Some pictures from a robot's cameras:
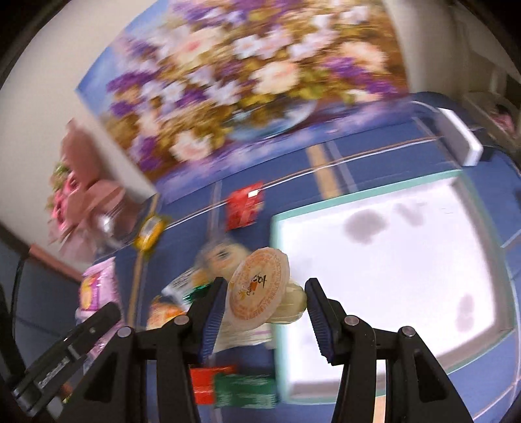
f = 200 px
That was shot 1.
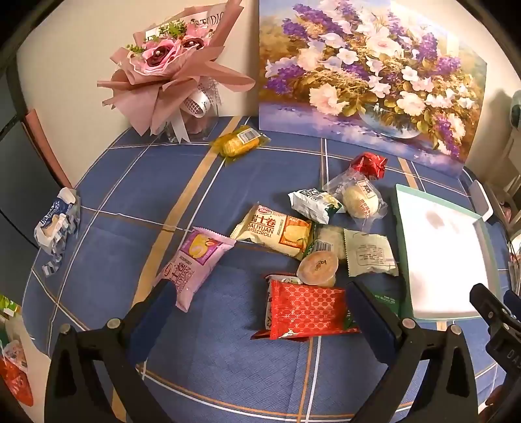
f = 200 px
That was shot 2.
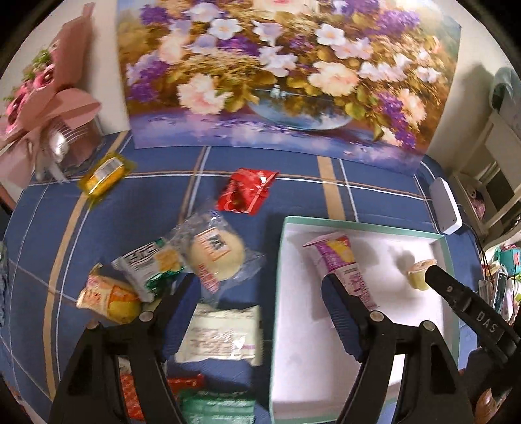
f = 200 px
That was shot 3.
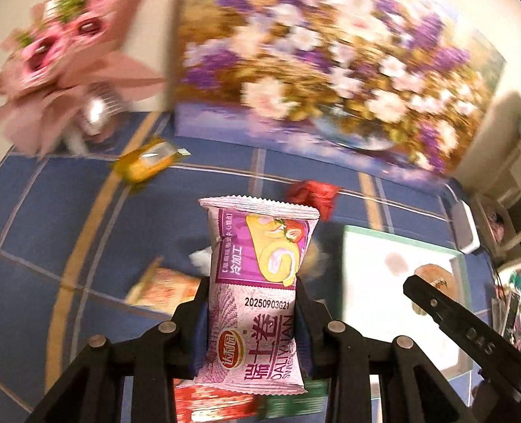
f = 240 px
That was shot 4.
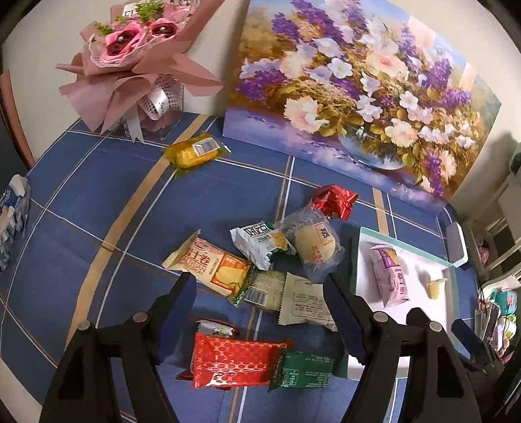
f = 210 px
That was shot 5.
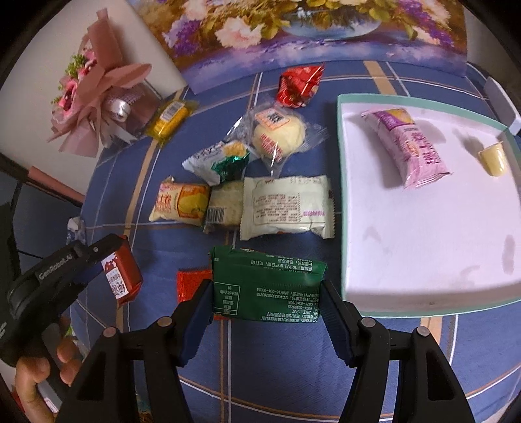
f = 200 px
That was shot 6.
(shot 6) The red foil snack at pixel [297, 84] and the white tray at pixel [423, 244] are 21.9 centimetres apart.
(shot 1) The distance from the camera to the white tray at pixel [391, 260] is 19.7 centimetres.
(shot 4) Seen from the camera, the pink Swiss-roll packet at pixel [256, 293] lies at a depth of 9.1 centimetres.
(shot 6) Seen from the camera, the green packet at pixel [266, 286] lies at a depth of 11.1 centimetres.
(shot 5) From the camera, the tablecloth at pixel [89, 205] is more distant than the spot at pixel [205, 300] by 3.6 centimetres.
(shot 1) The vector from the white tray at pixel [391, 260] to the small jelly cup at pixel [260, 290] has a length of 18.2 centimetres.
